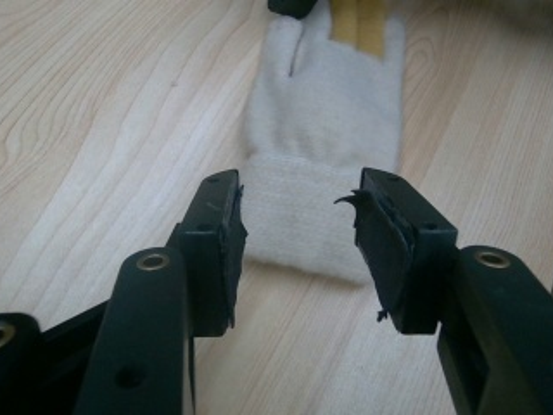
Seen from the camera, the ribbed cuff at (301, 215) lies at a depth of 0.175m.
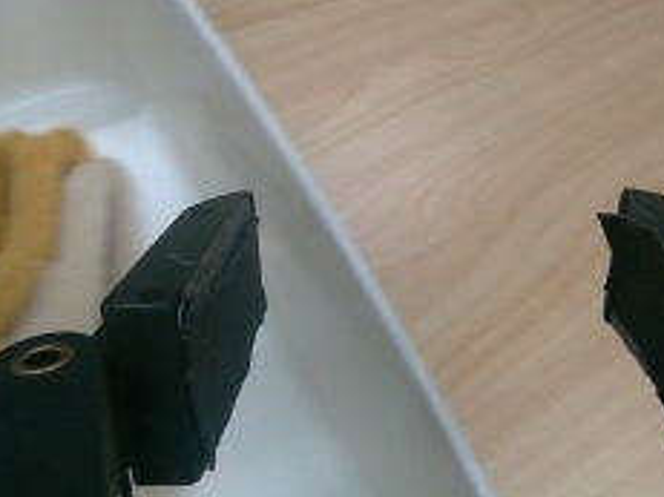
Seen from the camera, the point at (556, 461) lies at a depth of 0.245m.
